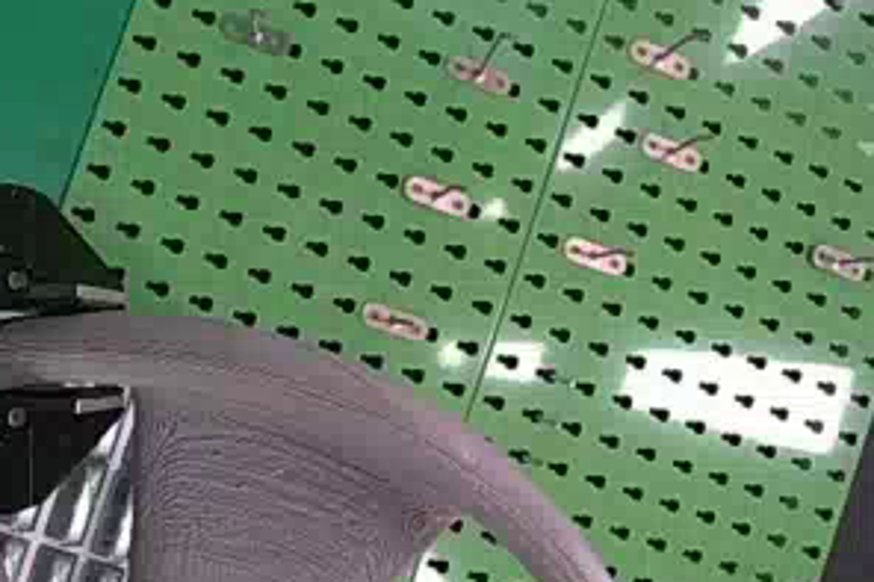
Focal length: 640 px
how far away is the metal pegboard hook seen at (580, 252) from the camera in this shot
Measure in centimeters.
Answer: 72.8
